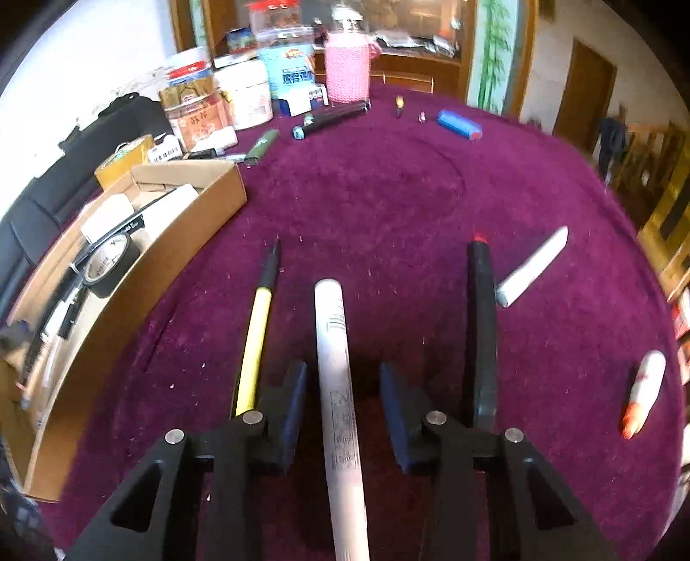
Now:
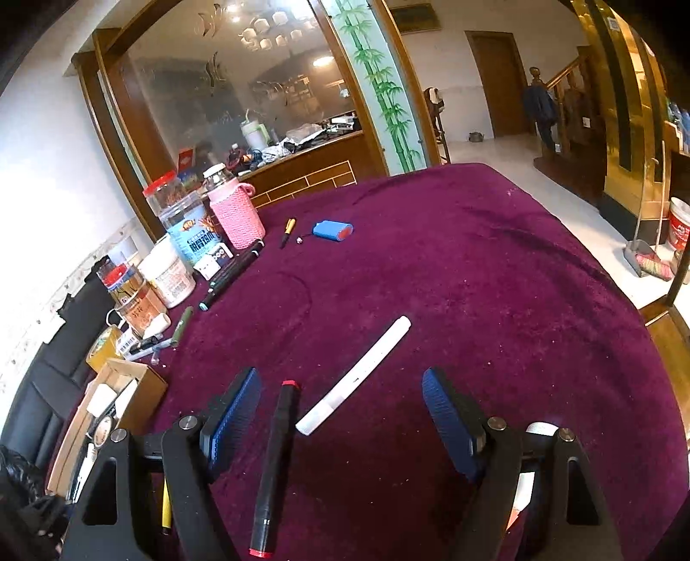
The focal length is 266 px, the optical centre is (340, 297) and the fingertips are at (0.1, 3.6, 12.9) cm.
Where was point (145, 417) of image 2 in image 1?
[203, 235]
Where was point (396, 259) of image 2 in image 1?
[532, 181]
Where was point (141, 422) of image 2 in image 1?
[195, 239]
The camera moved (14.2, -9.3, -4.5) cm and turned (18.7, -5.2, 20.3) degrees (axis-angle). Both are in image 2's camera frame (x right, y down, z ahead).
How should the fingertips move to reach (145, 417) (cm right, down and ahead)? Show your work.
In image 1: (203, 235)
Lens distortion: too large to triangulate
Estimated depth ≈ 22.2 cm
Right of the camera ≈ -22.5 cm
Down from the camera ≈ 13.8 cm
Offset = (right, down, depth) - fingertips = (-22.5, 13.8, 22.2) - (0.1, 3.6, 12.9) = (-22.6, 10.2, 9.3) cm
Between the fingers? no
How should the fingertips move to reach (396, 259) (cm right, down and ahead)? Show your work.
In image 1: (532, 181)
Lens distortion: too large to triangulate
Estimated depth ≈ 31.0 cm
Right of the camera ≈ 6.7 cm
Down from the camera ≈ -4.5 cm
Offset = (right, down, depth) - fingertips = (6.7, -4.5, 31.0) - (0.1, 3.6, 12.9) = (6.6, -8.1, 18.1) cm
Between the fingers? no
